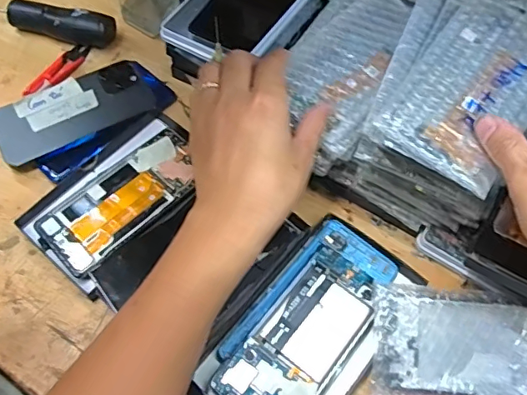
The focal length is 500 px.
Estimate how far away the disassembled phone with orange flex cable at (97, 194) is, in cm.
47.2
